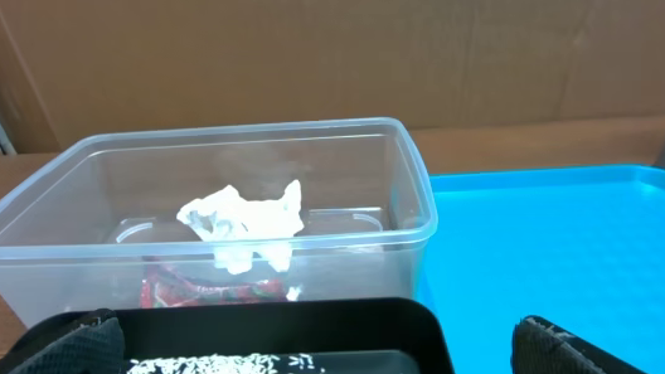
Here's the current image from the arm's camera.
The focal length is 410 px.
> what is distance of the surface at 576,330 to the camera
About 0.293 meters.
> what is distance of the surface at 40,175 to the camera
About 0.336 meters.
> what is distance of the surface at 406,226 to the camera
About 0.332 meters.
